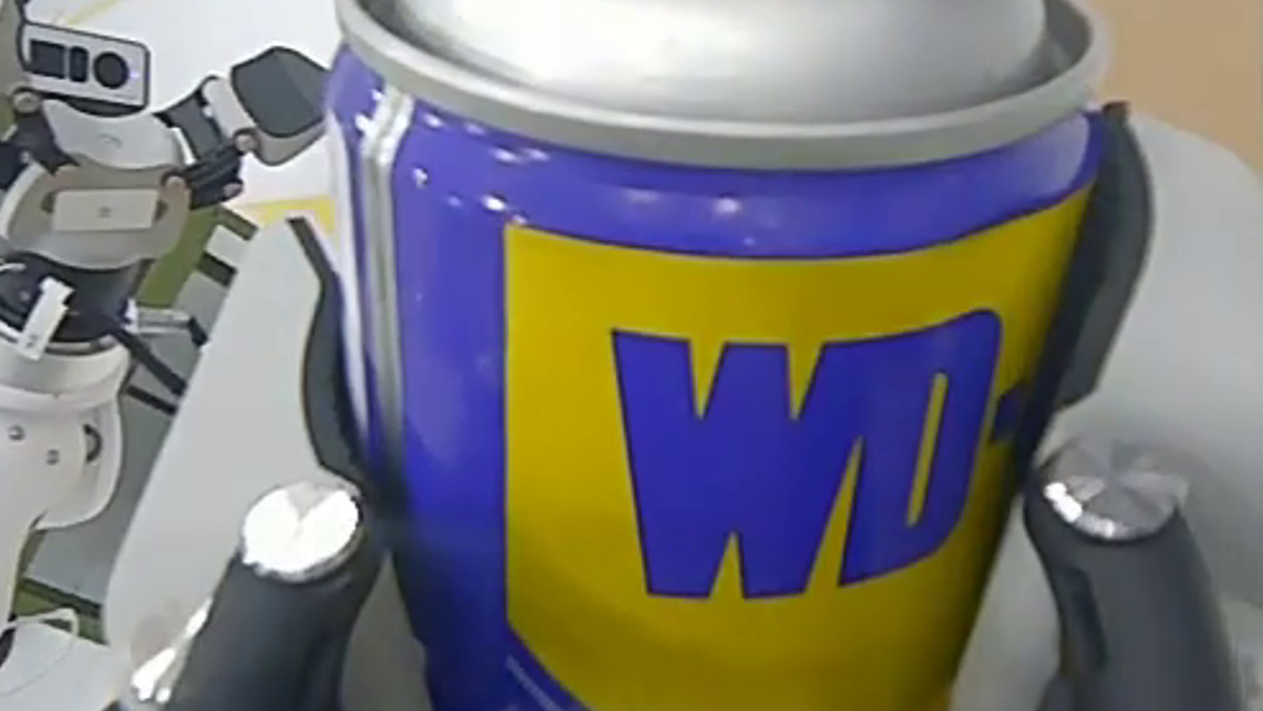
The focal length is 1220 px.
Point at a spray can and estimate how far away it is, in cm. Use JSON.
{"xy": [714, 134], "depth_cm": 7.5}
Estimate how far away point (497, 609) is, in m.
0.09
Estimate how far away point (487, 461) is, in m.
0.09
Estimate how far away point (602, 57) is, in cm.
7.9
